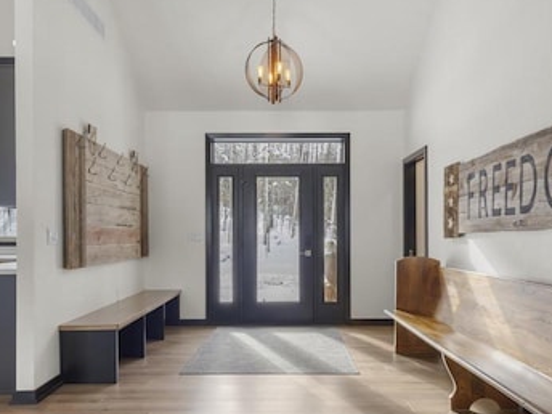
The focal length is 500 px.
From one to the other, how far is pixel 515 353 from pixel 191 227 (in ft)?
14.5

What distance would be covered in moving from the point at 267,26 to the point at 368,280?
10.8ft

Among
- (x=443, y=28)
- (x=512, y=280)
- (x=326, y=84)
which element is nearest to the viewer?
(x=512, y=280)

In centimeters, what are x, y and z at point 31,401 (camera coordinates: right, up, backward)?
(-172, -137, -343)

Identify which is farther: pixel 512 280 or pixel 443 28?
pixel 443 28

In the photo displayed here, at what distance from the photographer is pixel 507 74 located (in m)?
3.52

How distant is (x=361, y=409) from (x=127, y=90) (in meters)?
4.31

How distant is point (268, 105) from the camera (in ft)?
21.5

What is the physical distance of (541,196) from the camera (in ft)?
9.72

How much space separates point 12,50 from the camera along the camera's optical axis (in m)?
5.78

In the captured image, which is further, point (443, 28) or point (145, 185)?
point (145, 185)

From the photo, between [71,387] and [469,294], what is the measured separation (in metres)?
3.17

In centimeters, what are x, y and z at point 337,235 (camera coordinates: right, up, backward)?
(81, -38, -653)

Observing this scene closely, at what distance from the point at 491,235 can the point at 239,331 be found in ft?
11.1

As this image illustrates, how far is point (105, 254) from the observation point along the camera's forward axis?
15.3 ft

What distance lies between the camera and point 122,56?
5567mm

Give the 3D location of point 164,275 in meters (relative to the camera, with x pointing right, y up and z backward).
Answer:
(-1.46, -0.90, -6.49)

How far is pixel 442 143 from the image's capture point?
16.1ft

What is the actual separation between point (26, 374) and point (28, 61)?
218 cm

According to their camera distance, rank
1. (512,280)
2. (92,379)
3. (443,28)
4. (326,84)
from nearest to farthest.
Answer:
1. (512,280)
2. (92,379)
3. (443,28)
4. (326,84)

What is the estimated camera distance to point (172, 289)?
6418 millimetres

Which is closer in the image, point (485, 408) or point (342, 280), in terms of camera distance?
point (485, 408)

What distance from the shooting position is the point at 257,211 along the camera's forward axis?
6577 millimetres
